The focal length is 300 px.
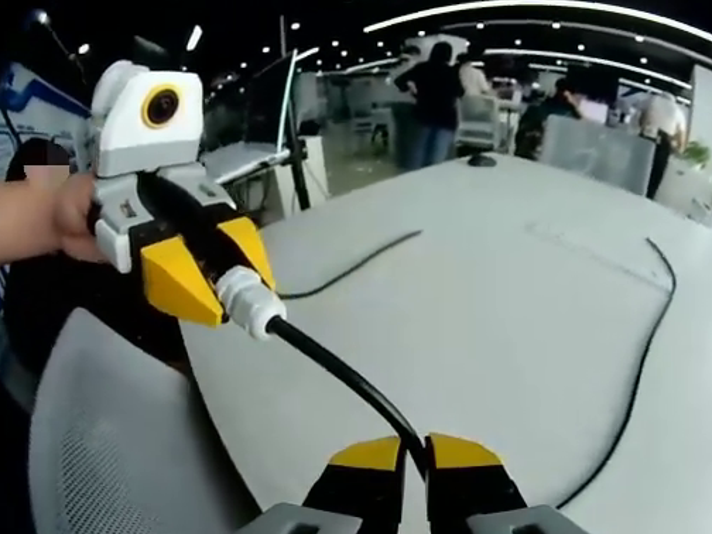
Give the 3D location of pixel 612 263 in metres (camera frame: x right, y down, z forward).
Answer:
(0.428, -0.016, 0.369)

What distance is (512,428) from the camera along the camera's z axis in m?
0.203

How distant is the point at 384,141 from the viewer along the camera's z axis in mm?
4206

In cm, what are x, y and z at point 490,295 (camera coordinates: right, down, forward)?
(17.3, 3.6, 35.7)

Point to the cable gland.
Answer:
[250,300]

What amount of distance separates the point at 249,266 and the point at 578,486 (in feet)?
0.910

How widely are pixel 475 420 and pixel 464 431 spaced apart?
0.050 feet

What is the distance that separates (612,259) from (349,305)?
453 millimetres

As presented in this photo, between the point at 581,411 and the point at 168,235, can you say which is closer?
the point at 168,235

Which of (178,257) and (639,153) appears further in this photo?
(639,153)

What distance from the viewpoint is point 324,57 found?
435.5 centimetres

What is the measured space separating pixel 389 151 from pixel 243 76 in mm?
2750

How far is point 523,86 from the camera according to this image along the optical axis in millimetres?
2821

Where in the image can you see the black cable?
[351,379]

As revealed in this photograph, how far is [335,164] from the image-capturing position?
415.8 cm

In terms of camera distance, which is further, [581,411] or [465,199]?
[465,199]

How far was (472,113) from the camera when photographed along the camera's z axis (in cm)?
252.8

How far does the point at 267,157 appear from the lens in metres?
0.606

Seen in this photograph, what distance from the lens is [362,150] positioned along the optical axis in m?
4.474
